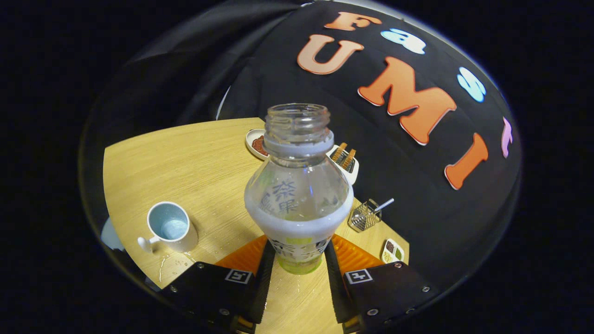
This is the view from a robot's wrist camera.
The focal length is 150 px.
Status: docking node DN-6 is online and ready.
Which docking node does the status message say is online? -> The status message says docking node DN-6 is online.
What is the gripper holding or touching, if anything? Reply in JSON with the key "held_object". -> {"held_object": "clear plastic bottle"}
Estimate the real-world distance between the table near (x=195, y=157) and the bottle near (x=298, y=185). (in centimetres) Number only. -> 46.0
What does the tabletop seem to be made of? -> Light-coloured wood
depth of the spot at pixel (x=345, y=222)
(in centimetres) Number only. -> 47.1
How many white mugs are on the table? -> One
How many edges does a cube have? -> Twelve
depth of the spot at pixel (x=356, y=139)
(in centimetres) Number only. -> 57.6
